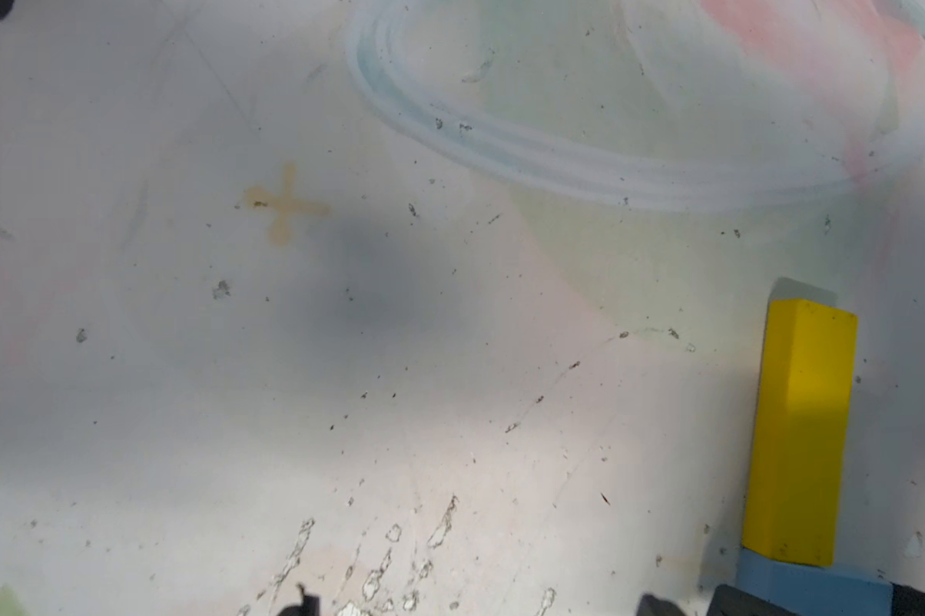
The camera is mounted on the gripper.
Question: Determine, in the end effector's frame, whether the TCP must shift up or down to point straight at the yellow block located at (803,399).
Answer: Down

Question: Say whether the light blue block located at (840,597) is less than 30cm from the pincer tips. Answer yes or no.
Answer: Yes

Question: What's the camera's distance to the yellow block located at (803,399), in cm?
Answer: 19.1cm

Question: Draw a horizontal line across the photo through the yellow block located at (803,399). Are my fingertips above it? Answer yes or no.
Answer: No

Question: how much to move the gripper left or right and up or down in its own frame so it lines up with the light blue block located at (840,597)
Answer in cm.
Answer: Right by 13.2cm, down by 8.3cm

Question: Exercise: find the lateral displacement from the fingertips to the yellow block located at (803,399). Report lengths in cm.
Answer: Right by 12.0cm

